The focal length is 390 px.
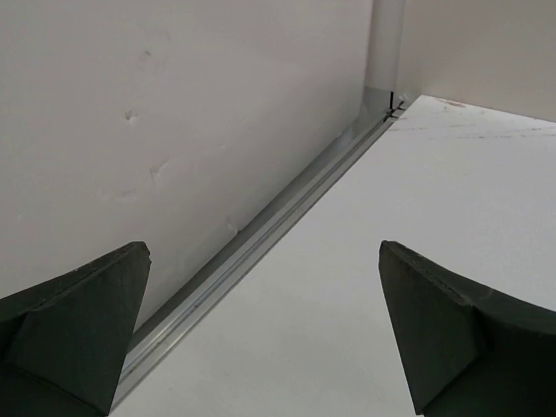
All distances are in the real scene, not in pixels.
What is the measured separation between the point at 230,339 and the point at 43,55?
249 millimetres

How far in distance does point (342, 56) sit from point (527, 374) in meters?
0.567

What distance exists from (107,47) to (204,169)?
0.518 ft

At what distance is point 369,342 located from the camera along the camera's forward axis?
0.317 m

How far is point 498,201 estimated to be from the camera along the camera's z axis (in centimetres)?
42.9

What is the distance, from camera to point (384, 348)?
1.021 feet

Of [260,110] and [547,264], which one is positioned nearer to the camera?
[547,264]

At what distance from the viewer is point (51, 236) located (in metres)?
0.284

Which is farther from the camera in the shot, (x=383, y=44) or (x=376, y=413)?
(x=383, y=44)

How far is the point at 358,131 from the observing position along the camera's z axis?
66.6cm

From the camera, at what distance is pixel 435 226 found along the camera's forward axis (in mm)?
407

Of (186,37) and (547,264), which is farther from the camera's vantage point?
(547,264)

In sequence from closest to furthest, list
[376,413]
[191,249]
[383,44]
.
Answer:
[376,413] < [191,249] < [383,44]

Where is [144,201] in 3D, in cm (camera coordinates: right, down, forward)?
(-12.0, -0.7, 34.9)

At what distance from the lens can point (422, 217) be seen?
1.376ft

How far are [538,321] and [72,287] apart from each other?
0.104 meters

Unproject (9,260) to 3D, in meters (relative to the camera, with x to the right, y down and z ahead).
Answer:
(-0.185, 0.036, 0.264)

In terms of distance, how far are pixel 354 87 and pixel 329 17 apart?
16.8 cm

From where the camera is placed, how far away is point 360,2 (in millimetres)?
558

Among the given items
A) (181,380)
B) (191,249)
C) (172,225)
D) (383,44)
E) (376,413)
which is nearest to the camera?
(376,413)

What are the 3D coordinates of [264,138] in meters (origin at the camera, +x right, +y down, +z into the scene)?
(-0.017, -0.086, 0.476)

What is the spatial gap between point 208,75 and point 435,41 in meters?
0.391

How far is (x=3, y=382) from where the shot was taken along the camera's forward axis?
0.073 metres
